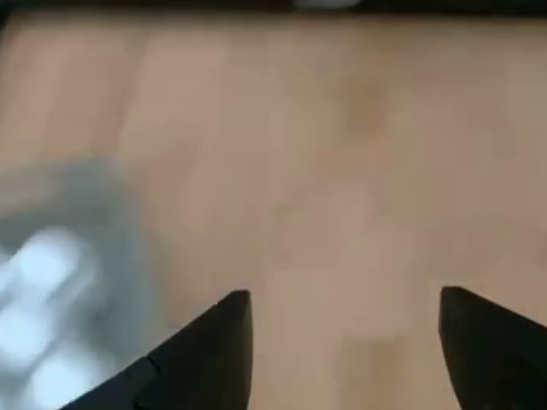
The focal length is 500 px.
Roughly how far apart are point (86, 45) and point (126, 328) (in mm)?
236

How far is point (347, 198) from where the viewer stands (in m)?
0.361

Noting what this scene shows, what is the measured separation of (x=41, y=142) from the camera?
1.267 feet

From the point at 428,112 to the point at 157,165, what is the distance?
0.209m

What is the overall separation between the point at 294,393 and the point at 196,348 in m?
0.256

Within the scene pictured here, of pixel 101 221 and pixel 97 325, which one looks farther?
pixel 101 221

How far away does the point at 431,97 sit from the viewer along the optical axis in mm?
391

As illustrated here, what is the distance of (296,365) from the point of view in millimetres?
318

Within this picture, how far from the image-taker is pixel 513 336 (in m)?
0.077

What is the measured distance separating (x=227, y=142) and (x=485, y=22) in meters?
0.241

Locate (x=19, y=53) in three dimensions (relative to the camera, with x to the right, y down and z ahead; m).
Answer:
(-0.206, -0.123, 0.418)

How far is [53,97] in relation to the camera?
40.1 cm

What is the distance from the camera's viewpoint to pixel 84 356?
0.918 feet

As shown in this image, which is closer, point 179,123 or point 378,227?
point 378,227

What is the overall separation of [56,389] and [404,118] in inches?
11.57

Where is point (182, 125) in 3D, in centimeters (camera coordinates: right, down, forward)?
(-6.9, -6.1, 38.8)

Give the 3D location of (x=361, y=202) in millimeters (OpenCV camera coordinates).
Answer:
(63, -2, 359)

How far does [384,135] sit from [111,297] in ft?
0.740

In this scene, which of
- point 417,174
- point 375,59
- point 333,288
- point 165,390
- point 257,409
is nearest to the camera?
point 165,390

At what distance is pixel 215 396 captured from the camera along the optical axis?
75 millimetres

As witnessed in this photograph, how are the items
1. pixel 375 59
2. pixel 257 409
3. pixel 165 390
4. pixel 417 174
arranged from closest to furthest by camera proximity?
pixel 165 390, pixel 257 409, pixel 417 174, pixel 375 59

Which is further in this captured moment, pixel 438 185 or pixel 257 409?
pixel 438 185

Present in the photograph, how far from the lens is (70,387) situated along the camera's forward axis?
25.9 centimetres
